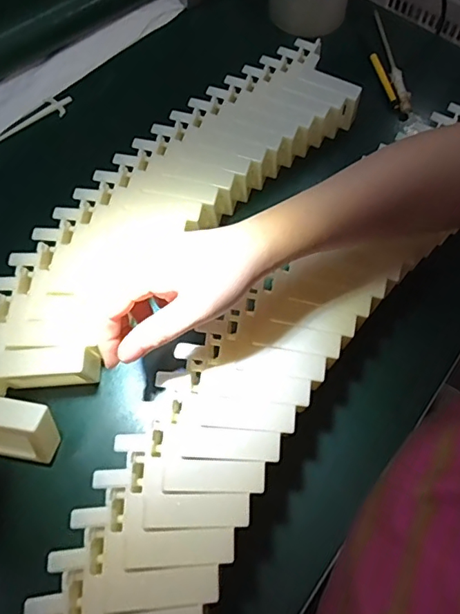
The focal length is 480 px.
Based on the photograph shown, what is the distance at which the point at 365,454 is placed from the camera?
1.388ft

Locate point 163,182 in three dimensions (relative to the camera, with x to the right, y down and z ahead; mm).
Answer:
(-65, -123, 465)

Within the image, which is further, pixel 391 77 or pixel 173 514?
pixel 391 77

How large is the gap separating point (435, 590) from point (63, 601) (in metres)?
0.229

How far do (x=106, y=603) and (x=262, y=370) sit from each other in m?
0.177

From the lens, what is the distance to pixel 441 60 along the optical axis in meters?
0.635

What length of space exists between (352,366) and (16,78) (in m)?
0.509

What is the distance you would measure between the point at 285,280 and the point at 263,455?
139 mm

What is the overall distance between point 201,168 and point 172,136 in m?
0.049

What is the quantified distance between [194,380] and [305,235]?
0.503ft

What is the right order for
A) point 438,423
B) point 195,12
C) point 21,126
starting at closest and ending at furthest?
point 438,423 < point 21,126 < point 195,12

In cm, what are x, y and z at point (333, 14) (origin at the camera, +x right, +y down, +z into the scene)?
(14.0, -39.8, 59.3)

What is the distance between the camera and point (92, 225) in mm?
451

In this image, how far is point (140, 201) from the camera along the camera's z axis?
45.8 centimetres

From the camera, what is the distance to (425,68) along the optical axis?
0.669 metres

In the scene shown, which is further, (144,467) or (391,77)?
(391,77)

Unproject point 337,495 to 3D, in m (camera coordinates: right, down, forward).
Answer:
(0.089, 0.150, 0.416)

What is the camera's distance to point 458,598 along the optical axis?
0.821ft

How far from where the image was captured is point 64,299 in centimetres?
42.4

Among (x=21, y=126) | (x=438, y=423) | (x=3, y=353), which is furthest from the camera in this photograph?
(x=21, y=126)

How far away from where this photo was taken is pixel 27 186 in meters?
0.527

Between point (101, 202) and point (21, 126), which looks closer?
point (101, 202)

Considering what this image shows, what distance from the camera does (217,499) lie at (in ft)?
1.200
